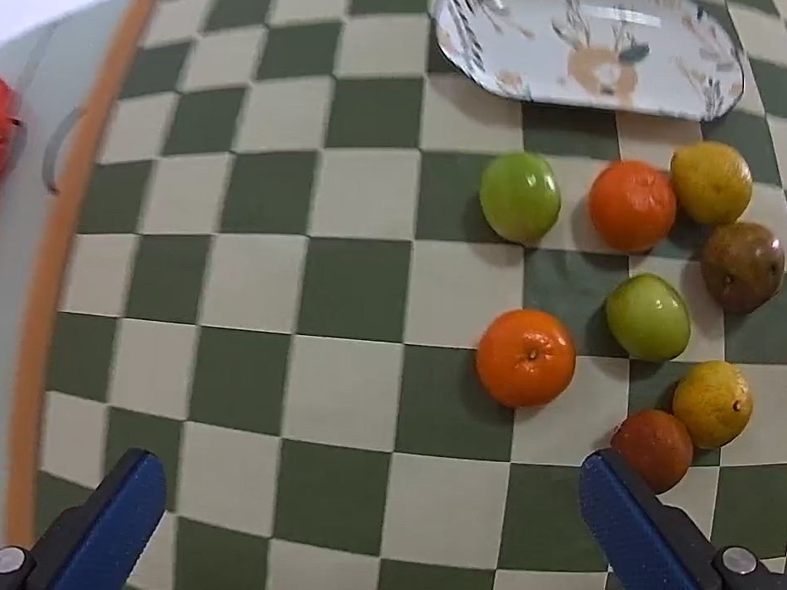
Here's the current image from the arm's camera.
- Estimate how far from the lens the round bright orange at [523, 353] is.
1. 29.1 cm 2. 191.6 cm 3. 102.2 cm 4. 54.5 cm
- 1
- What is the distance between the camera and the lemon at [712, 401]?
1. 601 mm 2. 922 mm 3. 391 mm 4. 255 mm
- 4
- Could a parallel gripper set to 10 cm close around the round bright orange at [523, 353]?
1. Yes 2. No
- 1
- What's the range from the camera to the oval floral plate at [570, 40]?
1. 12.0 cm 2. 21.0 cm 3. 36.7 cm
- 3
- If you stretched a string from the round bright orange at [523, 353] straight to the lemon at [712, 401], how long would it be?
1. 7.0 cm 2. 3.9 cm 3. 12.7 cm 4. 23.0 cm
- 3
